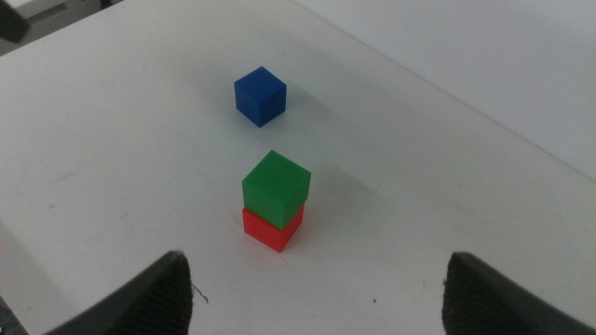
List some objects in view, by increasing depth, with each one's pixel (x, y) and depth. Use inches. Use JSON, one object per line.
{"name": "green cube", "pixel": [277, 188], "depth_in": 16.0}
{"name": "red cube", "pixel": [255, 226], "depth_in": 18.1}
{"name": "blue cube", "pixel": [260, 95], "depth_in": 21.3}

